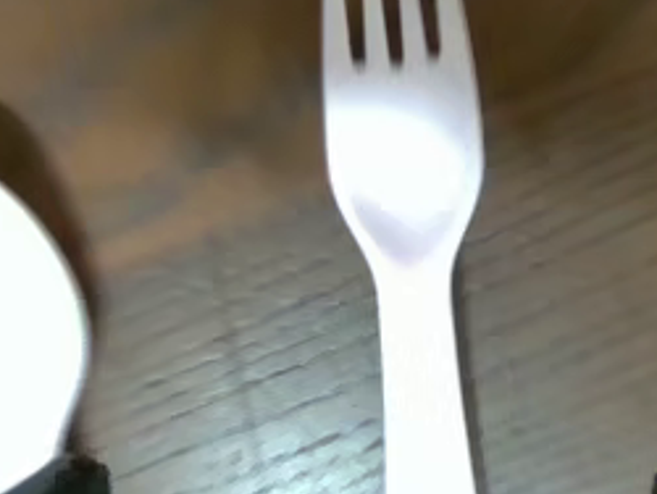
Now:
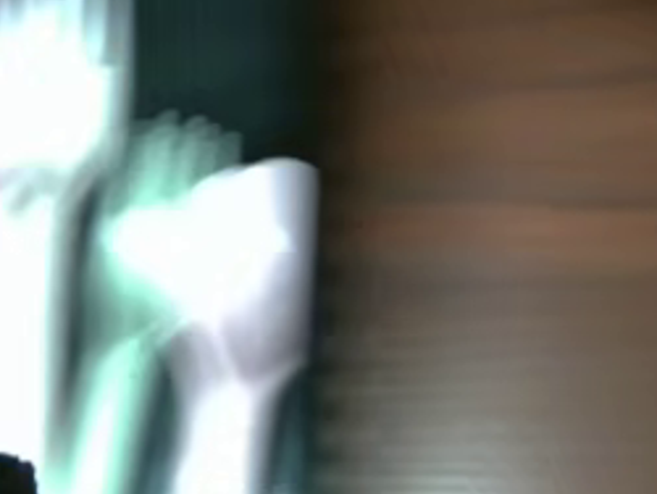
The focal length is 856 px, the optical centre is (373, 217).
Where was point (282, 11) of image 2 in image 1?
out of view
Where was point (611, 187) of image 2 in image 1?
out of view
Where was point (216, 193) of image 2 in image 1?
out of view
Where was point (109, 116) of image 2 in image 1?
out of view
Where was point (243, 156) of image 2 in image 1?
out of view
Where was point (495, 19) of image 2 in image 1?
out of view
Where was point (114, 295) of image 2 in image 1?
out of view
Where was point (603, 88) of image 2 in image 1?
out of view
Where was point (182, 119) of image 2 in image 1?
out of view
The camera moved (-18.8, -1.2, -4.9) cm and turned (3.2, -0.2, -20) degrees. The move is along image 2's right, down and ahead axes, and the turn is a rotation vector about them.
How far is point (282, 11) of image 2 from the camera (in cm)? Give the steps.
Same point in image 1: out of view, so can't triangulate
Estimated depth ≈ 20.7 cm
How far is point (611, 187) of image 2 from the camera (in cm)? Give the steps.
Same point in image 1: out of view, so can't triangulate
Estimated depth ≈ 20.4 cm
